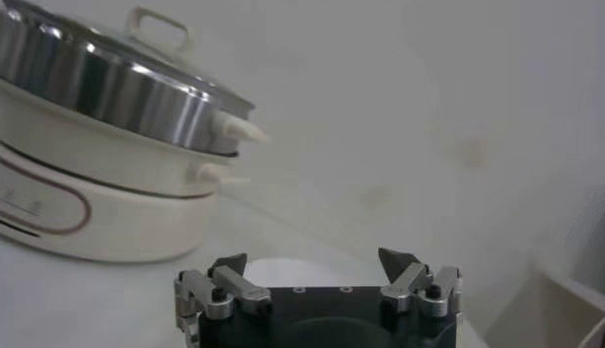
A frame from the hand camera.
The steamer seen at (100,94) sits 29.2 cm from the camera.
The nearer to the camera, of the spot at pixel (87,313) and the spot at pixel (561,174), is the spot at pixel (87,313).
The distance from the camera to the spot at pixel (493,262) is 73.5 cm.
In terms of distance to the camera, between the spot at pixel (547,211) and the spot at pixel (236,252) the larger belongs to the spot at pixel (547,211).
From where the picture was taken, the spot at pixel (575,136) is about 69.3 cm away.
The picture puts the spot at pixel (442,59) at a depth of 71.2 cm.
